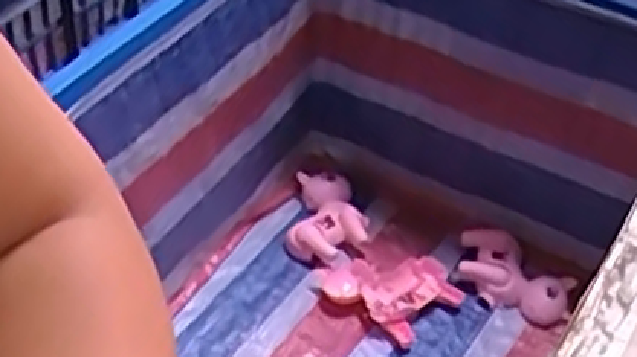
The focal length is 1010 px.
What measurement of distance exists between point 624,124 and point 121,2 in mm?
640

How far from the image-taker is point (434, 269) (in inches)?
52.96

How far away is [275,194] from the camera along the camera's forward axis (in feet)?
4.681

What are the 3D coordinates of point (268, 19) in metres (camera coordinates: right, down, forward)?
(-0.062, -0.197, 1.262)

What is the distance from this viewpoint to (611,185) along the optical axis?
4.194ft

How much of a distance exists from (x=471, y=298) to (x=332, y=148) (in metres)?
0.339

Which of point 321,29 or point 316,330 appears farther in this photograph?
point 321,29

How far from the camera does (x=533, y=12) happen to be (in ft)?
3.811

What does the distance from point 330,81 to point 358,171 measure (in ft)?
0.464

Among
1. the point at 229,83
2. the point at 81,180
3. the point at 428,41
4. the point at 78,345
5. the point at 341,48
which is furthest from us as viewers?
the point at 341,48

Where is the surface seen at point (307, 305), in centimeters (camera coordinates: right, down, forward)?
(-1.4, 16.9, 133.6)

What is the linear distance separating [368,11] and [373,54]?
0.069 metres

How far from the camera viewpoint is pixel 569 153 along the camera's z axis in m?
1.286

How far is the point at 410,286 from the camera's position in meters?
1.341

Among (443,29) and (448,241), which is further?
(448,241)

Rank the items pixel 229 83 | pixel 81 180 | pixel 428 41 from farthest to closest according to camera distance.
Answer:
pixel 428 41, pixel 229 83, pixel 81 180

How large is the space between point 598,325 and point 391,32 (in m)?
0.951

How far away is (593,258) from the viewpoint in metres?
1.354

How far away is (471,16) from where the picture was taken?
4.033 ft

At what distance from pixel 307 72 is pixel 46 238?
1205mm

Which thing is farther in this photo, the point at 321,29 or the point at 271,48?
the point at 321,29

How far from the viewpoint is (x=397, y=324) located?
1.300 m

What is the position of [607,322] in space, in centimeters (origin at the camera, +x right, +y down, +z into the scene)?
(12.4, 6.2, 43.2)
